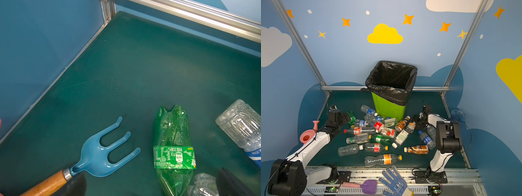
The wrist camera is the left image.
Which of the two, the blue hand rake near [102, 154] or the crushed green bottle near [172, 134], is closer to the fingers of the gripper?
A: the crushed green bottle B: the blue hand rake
A
